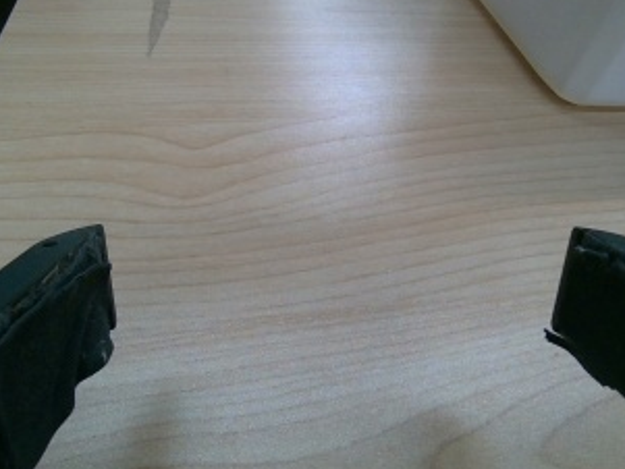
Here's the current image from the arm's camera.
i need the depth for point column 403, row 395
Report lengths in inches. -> 4.5 in.
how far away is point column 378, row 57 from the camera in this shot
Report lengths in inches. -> 8.5 in.
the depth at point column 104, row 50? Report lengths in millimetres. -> 196 mm.
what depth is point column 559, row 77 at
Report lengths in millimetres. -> 198 mm.
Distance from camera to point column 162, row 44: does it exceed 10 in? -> No.
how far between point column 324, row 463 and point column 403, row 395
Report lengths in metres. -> 0.026 m.
